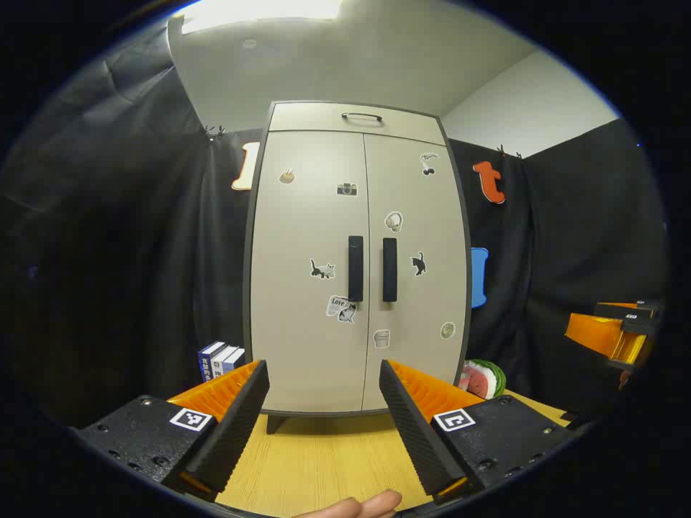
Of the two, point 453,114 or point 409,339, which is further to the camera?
point 453,114

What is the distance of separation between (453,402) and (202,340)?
3.284ft

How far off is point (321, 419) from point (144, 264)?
783mm

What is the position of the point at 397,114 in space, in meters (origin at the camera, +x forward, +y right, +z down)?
(0.553, 0.168, -0.494)

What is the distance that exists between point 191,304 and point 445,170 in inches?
40.84

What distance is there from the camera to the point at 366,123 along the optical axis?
0.53 metres

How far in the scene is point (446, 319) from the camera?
487mm

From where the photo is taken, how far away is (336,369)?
1.462ft

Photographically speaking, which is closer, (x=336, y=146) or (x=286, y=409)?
(x=286, y=409)

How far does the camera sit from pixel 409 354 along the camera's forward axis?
1.557 feet

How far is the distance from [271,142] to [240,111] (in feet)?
5.11

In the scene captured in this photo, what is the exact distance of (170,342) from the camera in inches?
24.24

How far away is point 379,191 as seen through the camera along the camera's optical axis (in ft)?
1.64

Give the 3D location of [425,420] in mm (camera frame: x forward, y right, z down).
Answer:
(71, 36, 77)

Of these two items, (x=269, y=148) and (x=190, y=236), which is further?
(x=190, y=236)

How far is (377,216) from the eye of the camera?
0.49 m

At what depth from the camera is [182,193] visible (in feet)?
2.38

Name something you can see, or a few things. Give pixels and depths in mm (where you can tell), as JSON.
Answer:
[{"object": "wooden table", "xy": [326, 460]}, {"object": "pale double-door shoe cabinet", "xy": [355, 180], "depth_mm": 498}]
